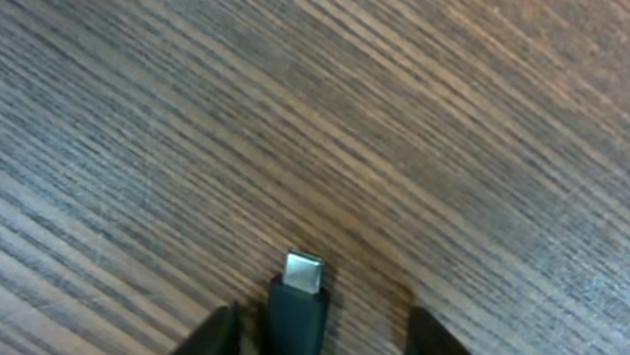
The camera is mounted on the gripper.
Which one's further back, the point at (149, 206) or the point at (197, 345)?
=> point at (149, 206)
how far away is the point at (597, 231) from the camera in this shot
Use centimeters. Digits only.
=> 9.1
Find the distance between the point at (78, 63) and the camera. Use centimeters. Digits only.
=> 9.1
what's the real distance the point at (197, 345) to the point at (597, 207)
Use centimeters. Digits only.
=> 7.7
Quick sanity check: the point at (527, 83) more than 10 centimeters out from the camera? (yes/no)
=> no
